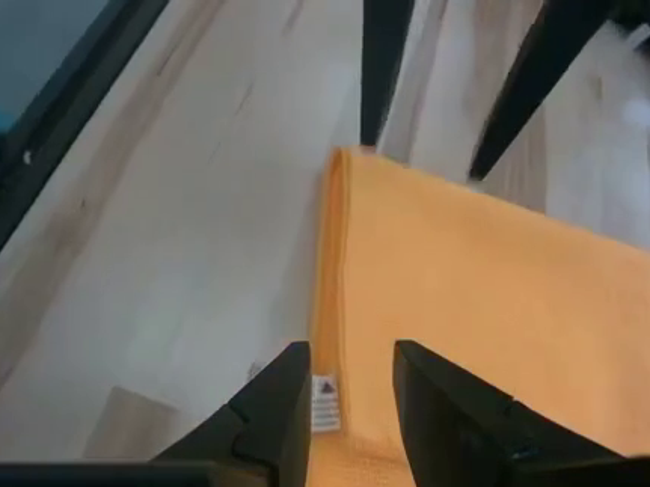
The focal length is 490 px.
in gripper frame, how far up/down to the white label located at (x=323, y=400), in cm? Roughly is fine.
down by 6
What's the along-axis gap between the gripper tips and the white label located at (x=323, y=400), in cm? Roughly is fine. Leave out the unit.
7
